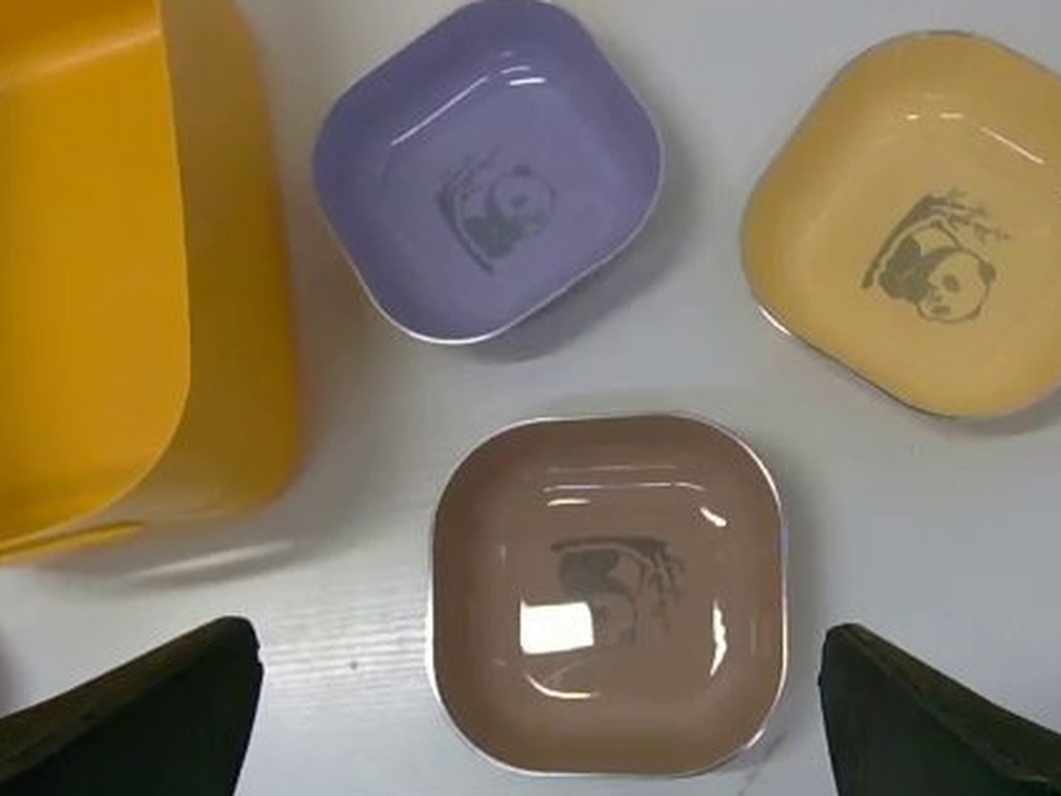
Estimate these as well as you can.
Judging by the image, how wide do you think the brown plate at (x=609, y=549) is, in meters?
0.149 meters
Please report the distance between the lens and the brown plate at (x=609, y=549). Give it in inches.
16.8 inches
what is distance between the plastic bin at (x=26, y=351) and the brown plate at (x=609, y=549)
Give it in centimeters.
31.5 centimeters
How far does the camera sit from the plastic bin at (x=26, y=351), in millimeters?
493 millimeters
